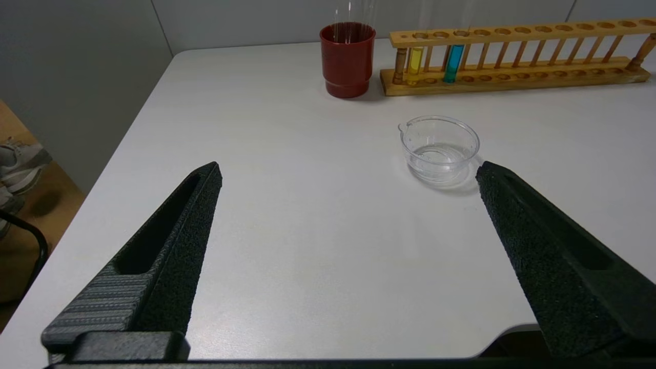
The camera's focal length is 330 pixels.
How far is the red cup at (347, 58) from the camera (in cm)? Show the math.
True span ≈ 11.3 cm
Edges: (347, 22), (347, 97)
Span in the image = 97 - 22 = 75 px
Depth = focal length · true span / span in the image = 330 · 11.3 / 75 = 49.7 cm
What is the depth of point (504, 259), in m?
0.308
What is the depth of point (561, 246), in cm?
8.1
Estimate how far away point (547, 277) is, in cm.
8.4
